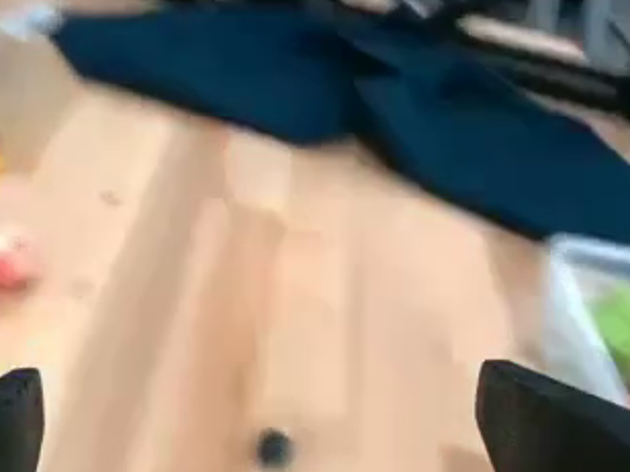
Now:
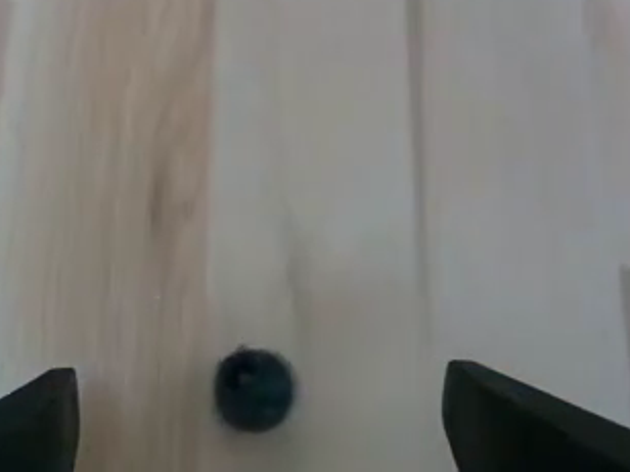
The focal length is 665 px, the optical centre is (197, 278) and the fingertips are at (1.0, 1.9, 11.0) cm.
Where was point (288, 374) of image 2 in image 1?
[292, 446]
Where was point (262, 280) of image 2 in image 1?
[282, 415]
